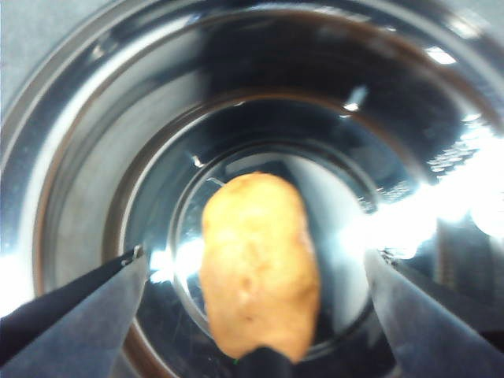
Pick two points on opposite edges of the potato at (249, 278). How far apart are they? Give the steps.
Actual size ≈ 3.8 cm
Edges: (202, 288), (316, 266)
Size in the image = √((316 − 202)² + (288 − 266)²) = 116 px
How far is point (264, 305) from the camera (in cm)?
10.0
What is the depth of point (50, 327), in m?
0.06
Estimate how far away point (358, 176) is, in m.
0.23
